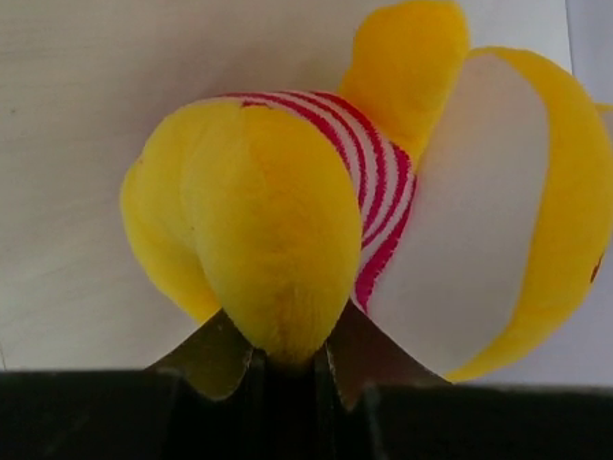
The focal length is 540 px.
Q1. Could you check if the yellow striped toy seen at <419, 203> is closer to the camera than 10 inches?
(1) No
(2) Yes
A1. (2) Yes

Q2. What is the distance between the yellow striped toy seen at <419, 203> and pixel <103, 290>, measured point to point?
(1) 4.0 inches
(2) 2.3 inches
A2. (1) 4.0 inches

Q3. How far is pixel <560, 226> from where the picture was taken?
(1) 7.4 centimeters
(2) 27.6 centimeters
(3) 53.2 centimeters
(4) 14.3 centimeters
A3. (4) 14.3 centimeters

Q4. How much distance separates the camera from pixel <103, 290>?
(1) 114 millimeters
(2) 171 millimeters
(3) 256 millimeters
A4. (2) 171 millimeters

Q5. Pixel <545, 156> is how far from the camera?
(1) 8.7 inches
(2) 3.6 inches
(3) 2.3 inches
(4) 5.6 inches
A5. (4) 5.6 inches

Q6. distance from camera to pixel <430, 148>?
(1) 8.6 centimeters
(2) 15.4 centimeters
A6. (2) 15.4 centimeters

